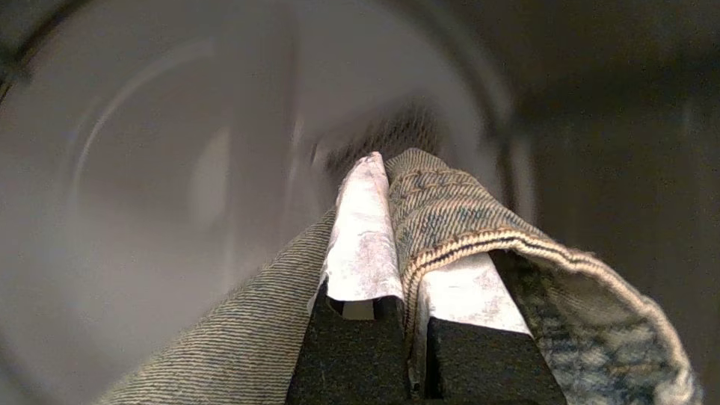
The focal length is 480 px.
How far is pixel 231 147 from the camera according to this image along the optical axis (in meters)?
0.571

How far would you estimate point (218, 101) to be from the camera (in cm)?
56.3

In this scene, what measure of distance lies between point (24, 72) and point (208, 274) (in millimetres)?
289

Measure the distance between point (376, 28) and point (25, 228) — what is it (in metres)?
0.455

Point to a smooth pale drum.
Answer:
(173, 200)

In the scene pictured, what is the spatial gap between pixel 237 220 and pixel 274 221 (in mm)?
44

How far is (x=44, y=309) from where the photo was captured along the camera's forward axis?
1.744ft

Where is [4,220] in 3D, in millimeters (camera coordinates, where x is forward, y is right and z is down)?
(514, -381, 19)

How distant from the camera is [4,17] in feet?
1.486

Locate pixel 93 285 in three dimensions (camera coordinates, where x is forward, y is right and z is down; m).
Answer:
(0.549, -0.301, 0.094)

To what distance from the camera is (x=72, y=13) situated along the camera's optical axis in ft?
1.624

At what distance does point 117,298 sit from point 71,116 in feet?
0.687

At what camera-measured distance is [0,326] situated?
1.685 feet

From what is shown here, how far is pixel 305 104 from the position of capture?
0.584m

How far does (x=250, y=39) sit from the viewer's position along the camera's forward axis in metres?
0.559
